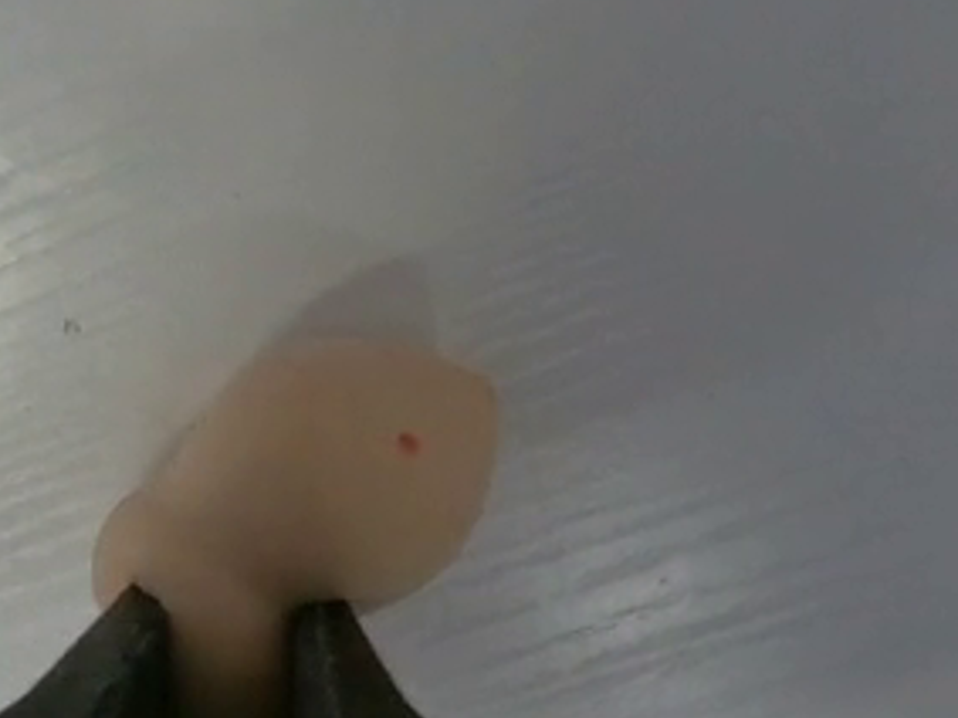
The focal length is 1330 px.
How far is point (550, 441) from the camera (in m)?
0.16
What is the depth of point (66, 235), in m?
0.15
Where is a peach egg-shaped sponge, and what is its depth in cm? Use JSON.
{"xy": [333, 475], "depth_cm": 14.3}
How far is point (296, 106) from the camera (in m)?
0.15
